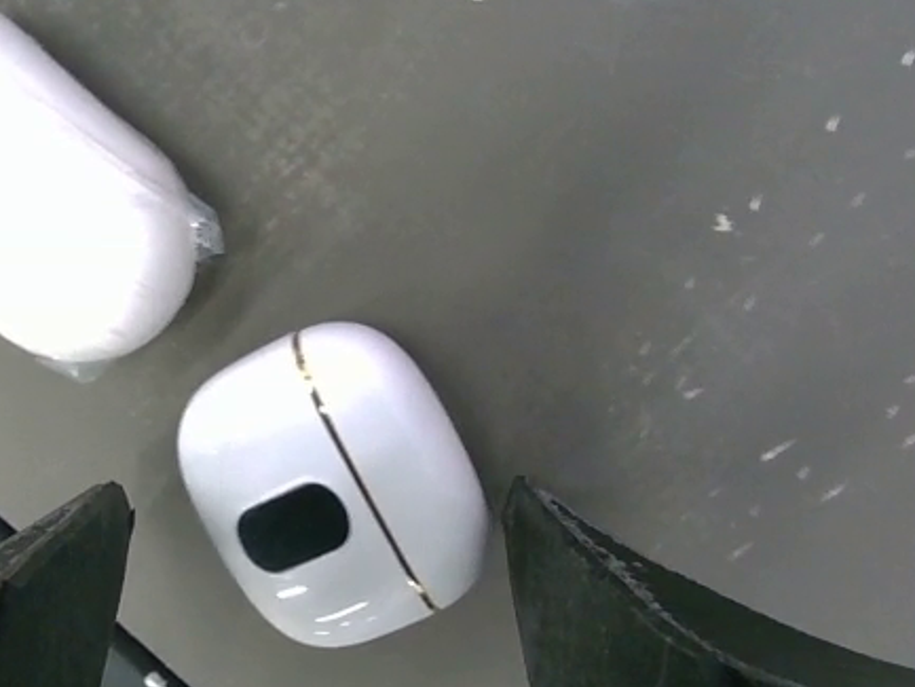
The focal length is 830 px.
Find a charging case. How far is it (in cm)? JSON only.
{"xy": [334, 516], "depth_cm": 13.3}
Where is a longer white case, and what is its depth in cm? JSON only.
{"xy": [3, 172], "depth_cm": 12.7}
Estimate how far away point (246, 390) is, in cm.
13.3
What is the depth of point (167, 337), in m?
0.153
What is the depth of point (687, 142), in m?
0.135
